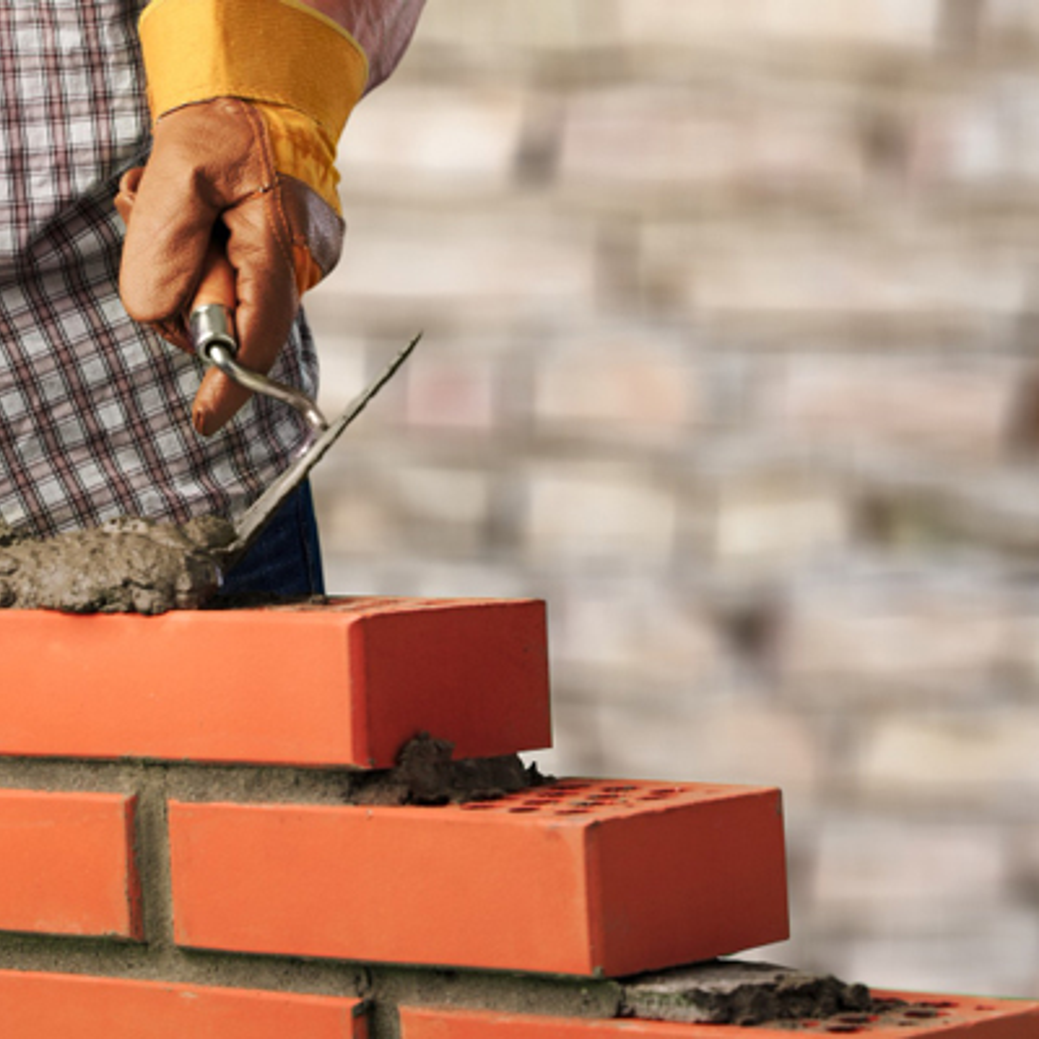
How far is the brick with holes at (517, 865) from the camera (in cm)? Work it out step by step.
Opposite edges: (171, 876), (786, 876)
Actual size ≈ 25.8 cm
Size in the image = 786 - 171 = 615 px
Focal length ≈ 7830 px
Distance from the camera = focal length * actual size / size in the image = 7830 * 25.8 / 615 = 328.5 cm
